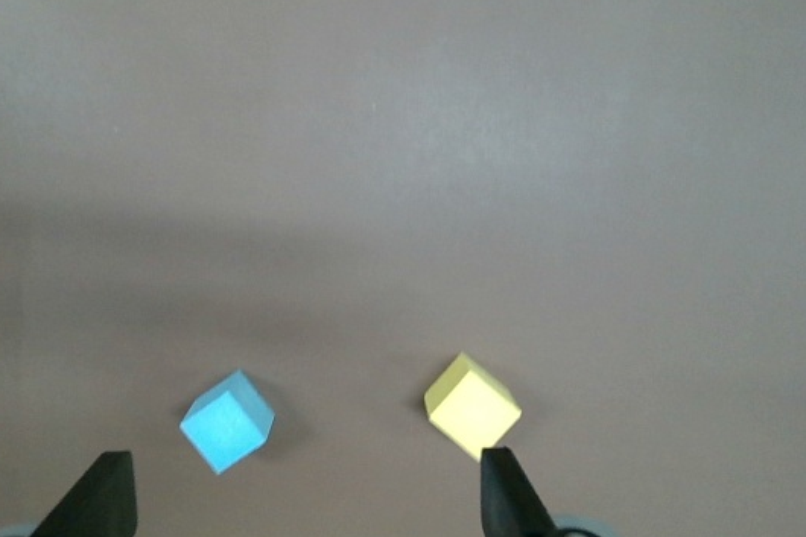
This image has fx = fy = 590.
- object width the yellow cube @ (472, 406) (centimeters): 8
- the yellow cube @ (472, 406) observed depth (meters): 0.54
